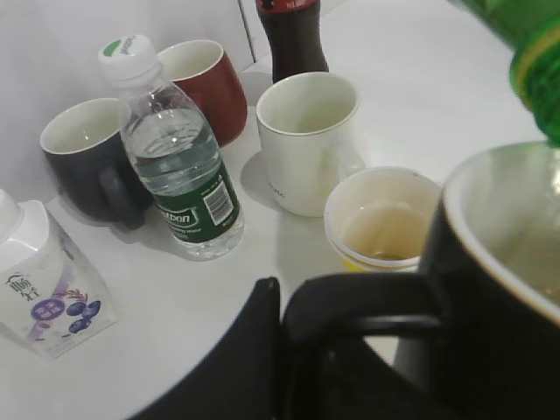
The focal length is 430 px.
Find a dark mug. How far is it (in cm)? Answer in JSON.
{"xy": [88, 161], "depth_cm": 34.0}
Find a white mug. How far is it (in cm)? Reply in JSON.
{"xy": [306, 141], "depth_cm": 30.3}
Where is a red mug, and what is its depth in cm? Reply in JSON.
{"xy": [206, 83], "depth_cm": 40.2}
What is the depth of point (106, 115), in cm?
39.1
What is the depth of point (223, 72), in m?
0.41
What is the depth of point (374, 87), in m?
0.47
